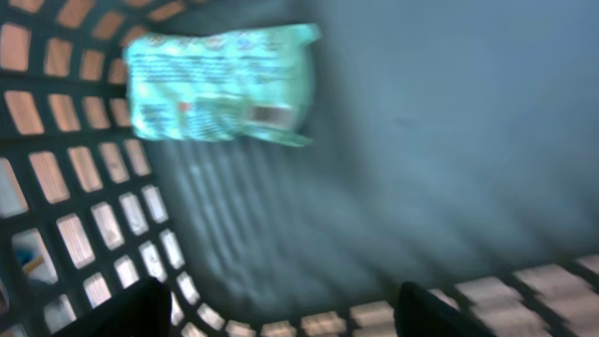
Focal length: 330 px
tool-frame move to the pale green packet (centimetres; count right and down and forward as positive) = [-4, -3, +15]
